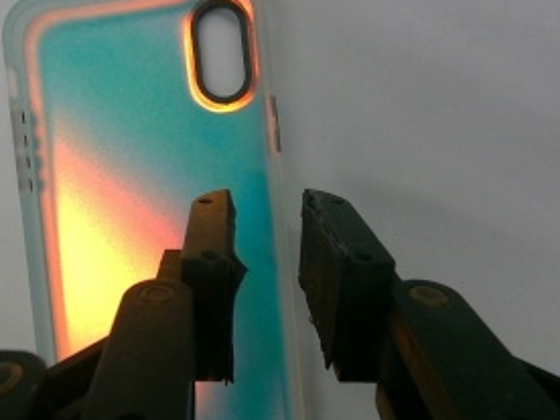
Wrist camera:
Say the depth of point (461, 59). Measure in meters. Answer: It's roughly 0.130 meters from the lens.
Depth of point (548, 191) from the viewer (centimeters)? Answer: About 13.4 centimeters from the camera.
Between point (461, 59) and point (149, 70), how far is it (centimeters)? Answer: I get 8.9 centimeters.
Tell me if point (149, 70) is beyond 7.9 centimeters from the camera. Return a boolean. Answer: True
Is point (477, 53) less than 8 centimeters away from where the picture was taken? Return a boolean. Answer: False
